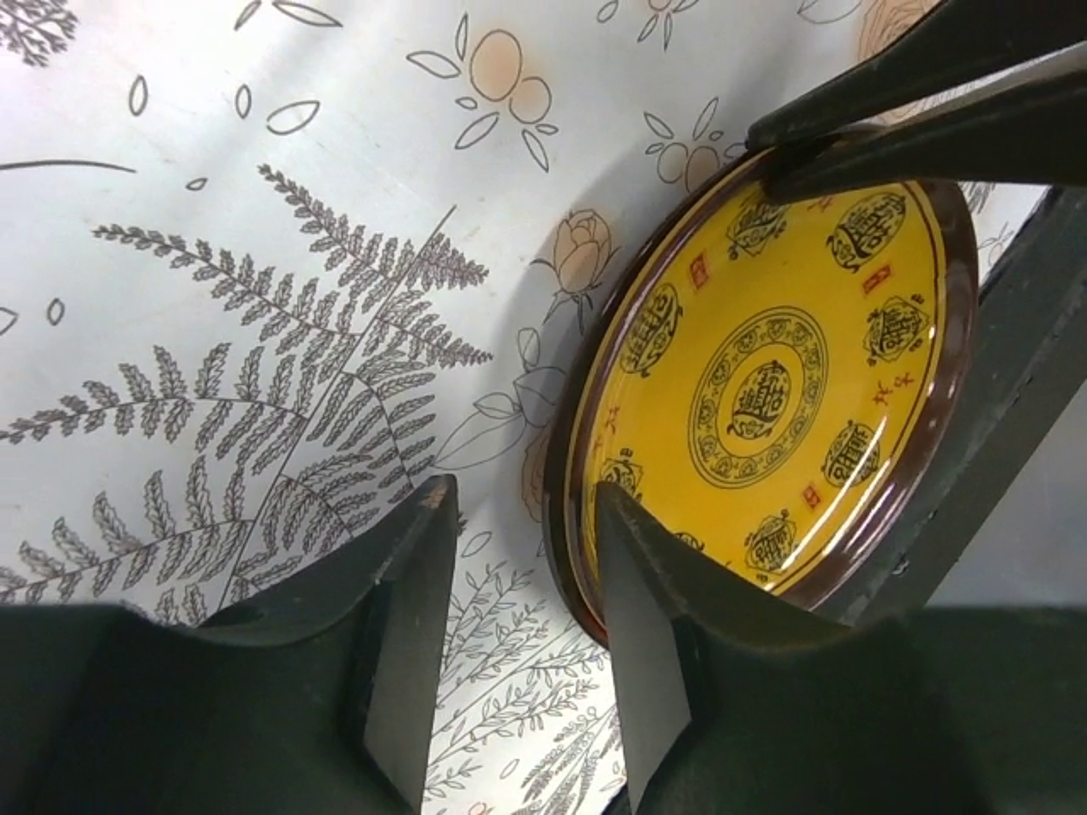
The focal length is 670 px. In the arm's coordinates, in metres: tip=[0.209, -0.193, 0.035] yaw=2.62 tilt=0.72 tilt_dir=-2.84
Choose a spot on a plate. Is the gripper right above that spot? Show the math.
Plate: at (768, 372)
Going straight down, the gripper lands at: (487, 463)
Offset right in the image ≈ 0.083 m
Offset up in the image ≈ 0.013 m
Image right, in the arm's axes = (cos(yaw), sin(yaw)) = (cos(2.62), sin(2.62)) = (-0.867, 0.498)
Image up, in the arm's axes = (-sin(yaw), cos(yaw)) = (-0.498, -0.867)
Move = offset right × image right + offset up × image up = 0.083 × (-0.867, 0.498) + 0.013 × (-0.498, -0.867) = (-0.078, 0.030) m
Target = tip + move = (0.209, -0.193) + (-0.078, 0.030) = (0.131, -0.163) m
Length of the move = √((-0.078)² + 0.030²) = 0.084 m
Lined up (within 0.02 m)? 0.084 ≥ 0.02, so no
